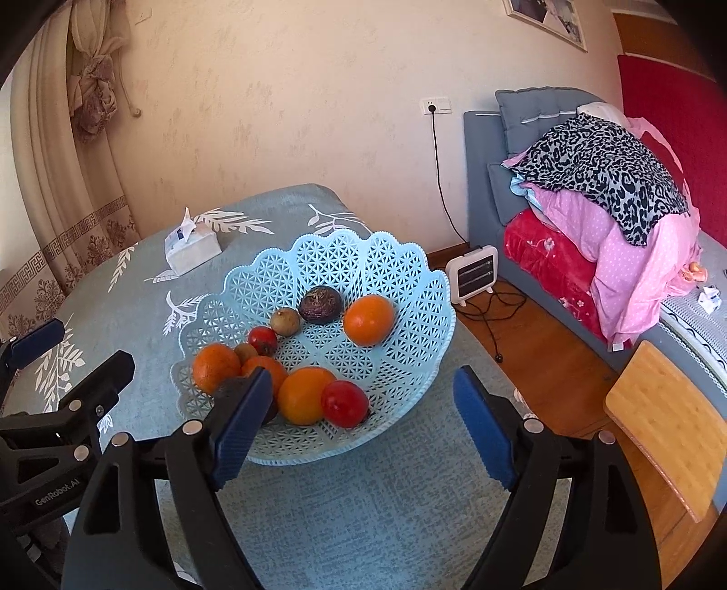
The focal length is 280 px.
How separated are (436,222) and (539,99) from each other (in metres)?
0.987

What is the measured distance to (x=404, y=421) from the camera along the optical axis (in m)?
0.164

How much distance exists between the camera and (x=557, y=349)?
97.5 centimetres

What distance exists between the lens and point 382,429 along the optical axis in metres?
0.117

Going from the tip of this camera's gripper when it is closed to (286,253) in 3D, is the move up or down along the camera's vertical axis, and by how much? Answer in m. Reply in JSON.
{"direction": "up", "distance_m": 0.081}

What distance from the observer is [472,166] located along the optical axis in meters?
1.300

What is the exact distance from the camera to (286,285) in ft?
0.904

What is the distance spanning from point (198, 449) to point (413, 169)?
1.439 meters

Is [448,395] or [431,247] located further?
[431,247]

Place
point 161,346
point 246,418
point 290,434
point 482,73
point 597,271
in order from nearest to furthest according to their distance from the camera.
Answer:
point 246,418
point 290,434
point 161,346
point 597,271
point 482,73

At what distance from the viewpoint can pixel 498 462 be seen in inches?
2.51

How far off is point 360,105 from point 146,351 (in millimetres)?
1239

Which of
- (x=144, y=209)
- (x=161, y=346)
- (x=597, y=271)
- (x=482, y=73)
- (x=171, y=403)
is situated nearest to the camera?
(x=171, y=403)

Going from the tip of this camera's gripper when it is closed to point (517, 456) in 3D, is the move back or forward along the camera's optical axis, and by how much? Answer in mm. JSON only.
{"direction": "back", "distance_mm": 68}

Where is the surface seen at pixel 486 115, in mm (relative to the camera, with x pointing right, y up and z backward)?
(661, 952, -1124)

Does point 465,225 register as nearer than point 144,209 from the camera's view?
No

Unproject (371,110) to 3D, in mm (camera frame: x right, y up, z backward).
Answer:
(53, 857, -1066)

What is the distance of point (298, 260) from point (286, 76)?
1.101 m

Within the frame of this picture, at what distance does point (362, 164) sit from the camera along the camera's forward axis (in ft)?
3.932

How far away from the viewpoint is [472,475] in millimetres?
125

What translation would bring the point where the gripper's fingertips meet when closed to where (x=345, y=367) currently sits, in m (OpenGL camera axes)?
(-0.013, -0.017, -0.083)

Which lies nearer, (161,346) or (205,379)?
(205,379)

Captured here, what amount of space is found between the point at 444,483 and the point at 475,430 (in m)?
0.070

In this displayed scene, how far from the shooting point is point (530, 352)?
1006 millimetres

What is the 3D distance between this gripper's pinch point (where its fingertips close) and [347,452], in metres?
0.065

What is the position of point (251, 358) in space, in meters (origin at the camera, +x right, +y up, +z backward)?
(-0.082, -0.046, -0.196)

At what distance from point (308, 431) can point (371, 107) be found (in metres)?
1.310
